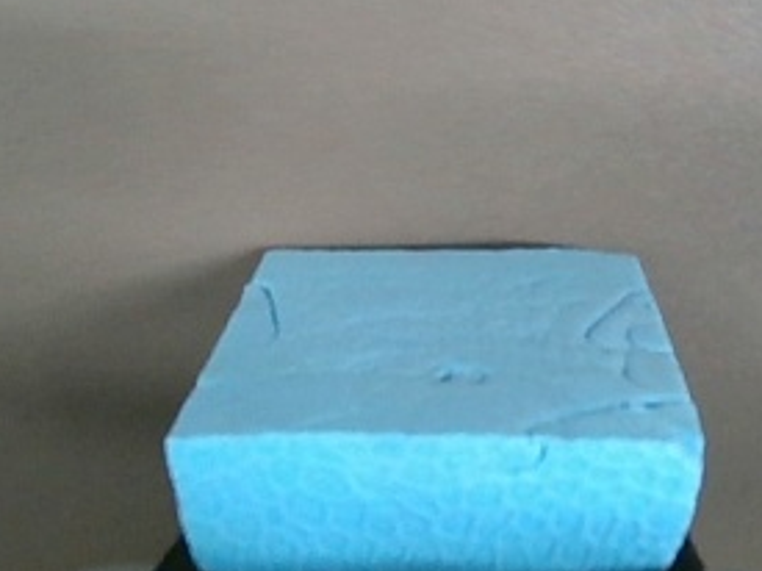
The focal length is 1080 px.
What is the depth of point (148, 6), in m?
0.163
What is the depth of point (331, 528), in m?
0.123
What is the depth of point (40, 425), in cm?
16.9
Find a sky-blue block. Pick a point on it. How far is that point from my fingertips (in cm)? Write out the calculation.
Where the fingertips would meet: at (448, 562), depth ≈ 16.4 cm
Sky-blue block: at (436, 450), depth ≈ 12.1 cm
Ahead = object depth - fingertip depth = 12.1 - 16.4 = -4.3 cm
Right of the fingertips ≈ 0.1 cm
Down from the fingertips ≈ -2.9 cm
Total distance = √(ahead² + right² + down²) = √((-4.3)² + 0.1² + (-2.9)²) = 5.2 cm
